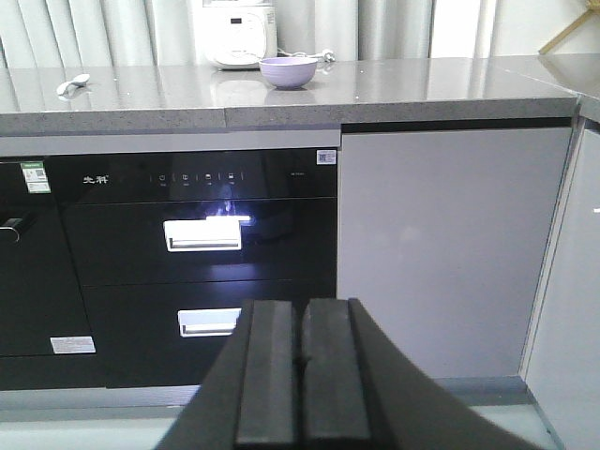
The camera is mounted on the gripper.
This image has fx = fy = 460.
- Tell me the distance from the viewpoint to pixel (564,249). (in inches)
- ~39.4 in
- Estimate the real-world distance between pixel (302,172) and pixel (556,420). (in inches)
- ~31.7 in
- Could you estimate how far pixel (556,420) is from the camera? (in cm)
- ~106.4 cm
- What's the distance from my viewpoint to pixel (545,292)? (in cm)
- ~108.8 cm
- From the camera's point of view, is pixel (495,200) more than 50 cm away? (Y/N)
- Y
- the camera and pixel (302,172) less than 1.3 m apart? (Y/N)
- Y
